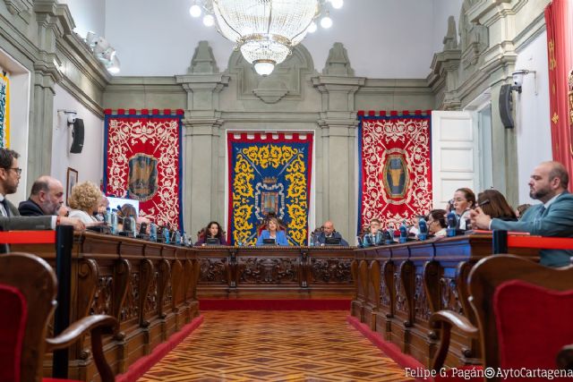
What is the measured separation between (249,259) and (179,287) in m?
2.64

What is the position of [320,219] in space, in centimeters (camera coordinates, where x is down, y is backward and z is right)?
(51, -1135, 60)

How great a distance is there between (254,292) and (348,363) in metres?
4.45

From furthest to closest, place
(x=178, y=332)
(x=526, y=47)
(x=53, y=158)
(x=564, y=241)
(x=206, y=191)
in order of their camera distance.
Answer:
(x=206, y=191) → (x=53, y=158) → (x=526, y=47) → (x=178, y=332) → (x=564, y=241)

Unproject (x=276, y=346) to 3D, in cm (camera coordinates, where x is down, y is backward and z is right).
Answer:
(129, -527, -9)

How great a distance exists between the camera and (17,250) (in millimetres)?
3186

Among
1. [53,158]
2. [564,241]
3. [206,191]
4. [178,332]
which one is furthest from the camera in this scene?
[206,191]

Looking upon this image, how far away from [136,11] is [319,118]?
3.94 metres

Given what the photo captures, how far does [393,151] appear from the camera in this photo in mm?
11523

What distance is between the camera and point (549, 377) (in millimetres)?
1522

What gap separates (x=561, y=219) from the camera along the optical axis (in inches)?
130

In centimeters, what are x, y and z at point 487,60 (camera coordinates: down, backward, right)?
(-168, -817, 258)

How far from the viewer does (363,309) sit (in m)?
6.68

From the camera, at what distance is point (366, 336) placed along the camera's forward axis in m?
5.96

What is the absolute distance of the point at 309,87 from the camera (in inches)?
459

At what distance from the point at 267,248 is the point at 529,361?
24.5 feet

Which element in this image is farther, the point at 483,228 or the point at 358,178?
the point at 358,178

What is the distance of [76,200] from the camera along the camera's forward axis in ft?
14.4

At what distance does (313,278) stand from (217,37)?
5242 millimetres

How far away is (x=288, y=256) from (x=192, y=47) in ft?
15.9

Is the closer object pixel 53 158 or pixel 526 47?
pixel 526 47

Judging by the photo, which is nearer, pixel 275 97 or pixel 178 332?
pixel 178 332

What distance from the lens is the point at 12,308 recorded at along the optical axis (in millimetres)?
1498
